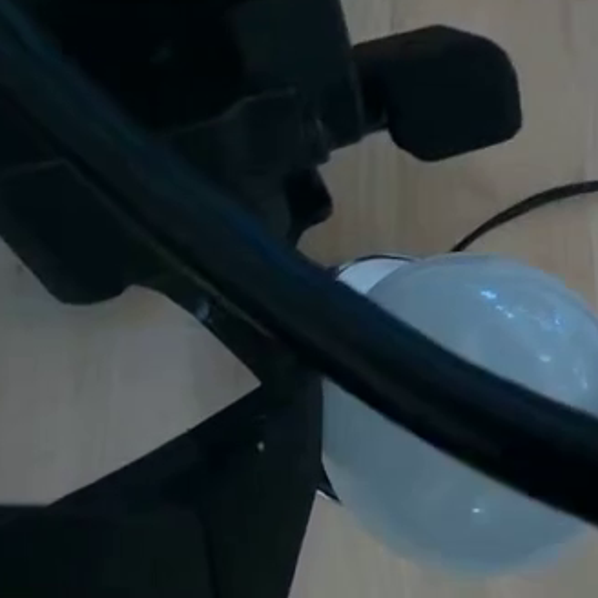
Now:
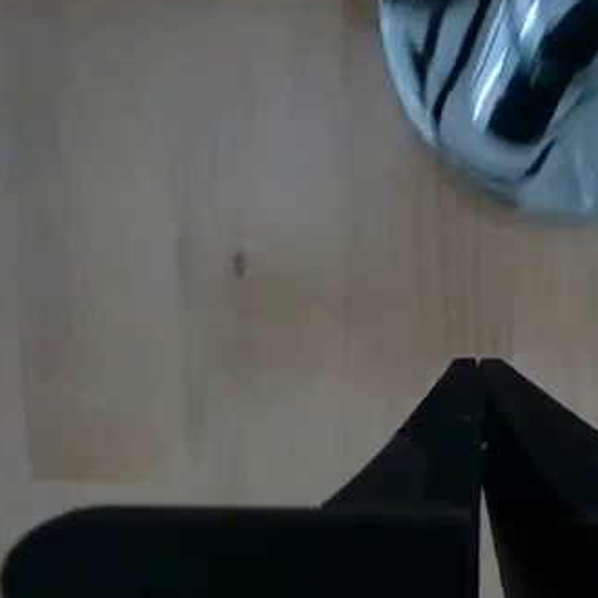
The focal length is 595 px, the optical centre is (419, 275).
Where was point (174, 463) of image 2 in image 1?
out of view
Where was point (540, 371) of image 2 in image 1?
out of view
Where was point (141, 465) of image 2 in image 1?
out of view
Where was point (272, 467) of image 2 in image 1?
out of view
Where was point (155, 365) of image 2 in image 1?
out of view
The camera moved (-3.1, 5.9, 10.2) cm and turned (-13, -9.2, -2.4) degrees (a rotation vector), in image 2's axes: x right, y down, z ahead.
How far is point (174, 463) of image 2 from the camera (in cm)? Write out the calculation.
Same point in image 1: out of view, so can't triangulate
Depth by eye ≈ 15.9 cm
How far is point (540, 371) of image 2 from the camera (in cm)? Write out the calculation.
Same point in image 1: out of view, so can't triangulate
Depth by eye ≈ 15.4 cm
